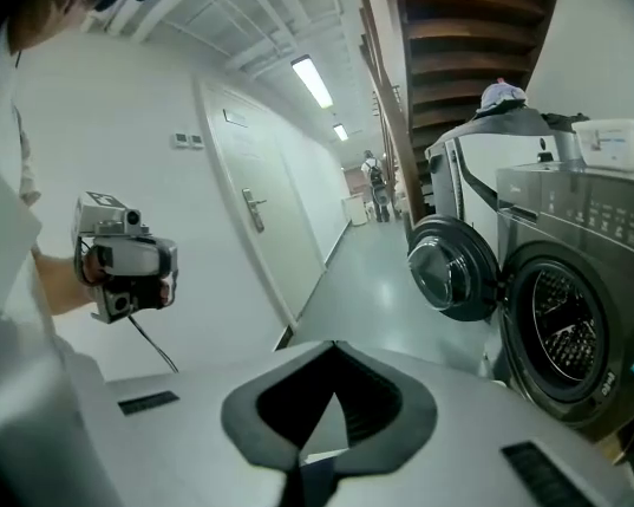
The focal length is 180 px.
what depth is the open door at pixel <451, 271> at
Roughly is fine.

around 0.5 metres

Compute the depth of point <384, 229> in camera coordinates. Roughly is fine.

around 3.2 metres

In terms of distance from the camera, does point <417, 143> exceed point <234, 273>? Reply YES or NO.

YES

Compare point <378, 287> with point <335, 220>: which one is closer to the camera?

point <378, 287>

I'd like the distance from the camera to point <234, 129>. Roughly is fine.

around 1.2 metres

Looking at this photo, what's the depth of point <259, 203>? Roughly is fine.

around 1.4 metres

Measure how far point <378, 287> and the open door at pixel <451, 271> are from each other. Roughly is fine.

around 1.1 metres

